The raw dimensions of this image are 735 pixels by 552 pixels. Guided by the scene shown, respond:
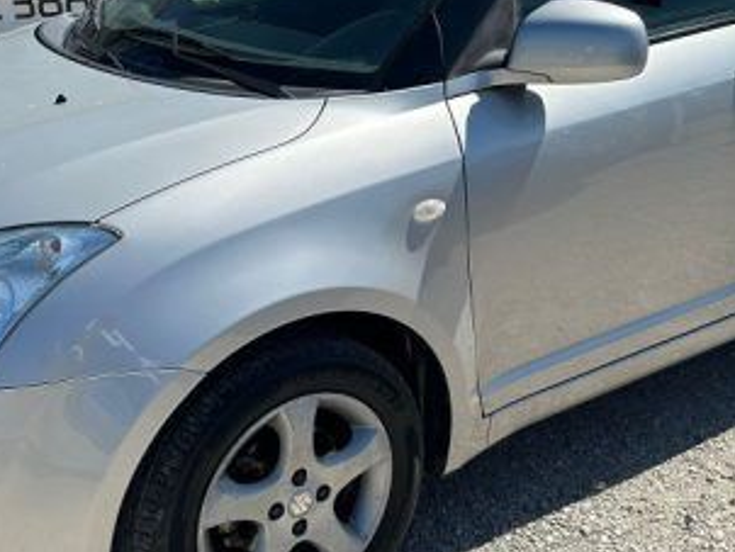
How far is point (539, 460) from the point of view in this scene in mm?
3379

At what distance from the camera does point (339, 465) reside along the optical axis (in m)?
2.59

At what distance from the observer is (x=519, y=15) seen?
2734mm

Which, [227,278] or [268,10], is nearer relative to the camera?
[227,278]

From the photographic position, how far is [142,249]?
2.22 meters

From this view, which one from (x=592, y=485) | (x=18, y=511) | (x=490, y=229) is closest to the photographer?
(x=18, y=511)

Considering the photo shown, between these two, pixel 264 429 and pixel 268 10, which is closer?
pixel 264 429

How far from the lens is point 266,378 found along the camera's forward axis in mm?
2365

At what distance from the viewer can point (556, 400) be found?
2973mm

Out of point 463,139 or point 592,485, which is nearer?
point 463,139

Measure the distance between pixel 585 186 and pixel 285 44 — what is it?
80 centimetres

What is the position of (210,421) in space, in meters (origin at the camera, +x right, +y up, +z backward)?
(-0.31, -0.28, -2.31)

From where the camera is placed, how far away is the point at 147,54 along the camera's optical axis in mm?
2964

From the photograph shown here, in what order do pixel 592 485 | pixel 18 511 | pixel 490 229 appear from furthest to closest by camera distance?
pixel 592 485 > pixel 490 229 > pixel 18 511

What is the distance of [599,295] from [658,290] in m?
0.22

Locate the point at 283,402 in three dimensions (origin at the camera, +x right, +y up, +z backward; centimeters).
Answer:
(-17, -26, -242)

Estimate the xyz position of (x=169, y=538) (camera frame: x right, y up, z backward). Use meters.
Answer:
(-0.39, -0.52, -2.36)

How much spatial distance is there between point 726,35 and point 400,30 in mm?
948

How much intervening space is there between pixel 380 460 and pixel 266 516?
0.29 meters

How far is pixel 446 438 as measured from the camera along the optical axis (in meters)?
2.82

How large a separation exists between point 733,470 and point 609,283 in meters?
0.77

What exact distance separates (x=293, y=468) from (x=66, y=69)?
1.21 metres

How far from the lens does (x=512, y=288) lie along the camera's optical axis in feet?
8.99
